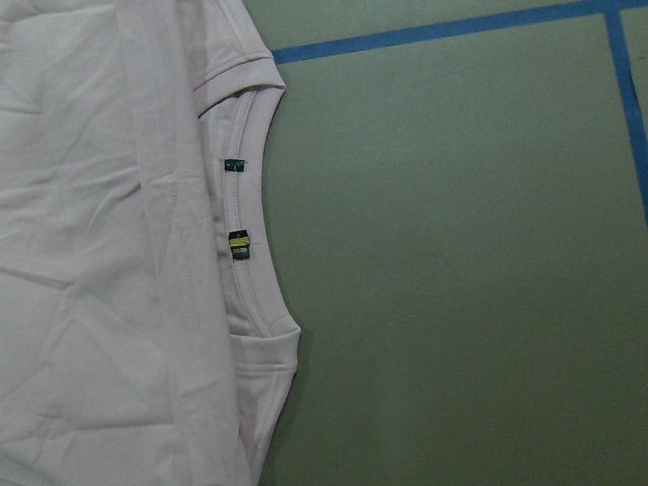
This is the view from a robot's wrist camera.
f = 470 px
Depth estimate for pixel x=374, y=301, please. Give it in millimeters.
Maybe 282mm.
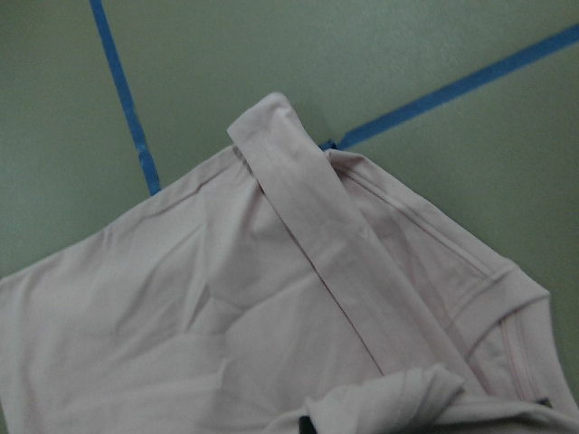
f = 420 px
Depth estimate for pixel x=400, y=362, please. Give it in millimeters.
Maybe 234mm.
